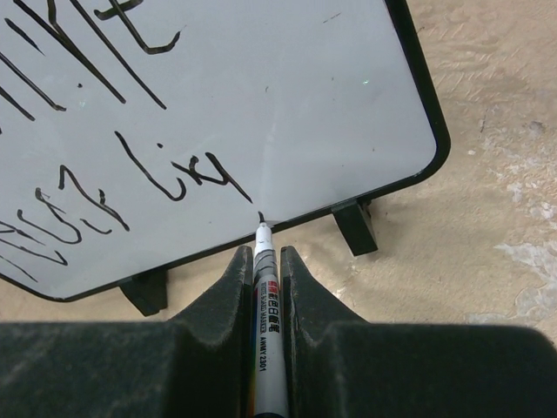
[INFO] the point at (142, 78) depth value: 14.1 cm
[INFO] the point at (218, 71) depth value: 13.8 cm
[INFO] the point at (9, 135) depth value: 16.3 cm
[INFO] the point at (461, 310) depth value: 17.3 cm
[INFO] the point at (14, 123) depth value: 15.8 cm
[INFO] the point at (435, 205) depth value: 19.1 cm
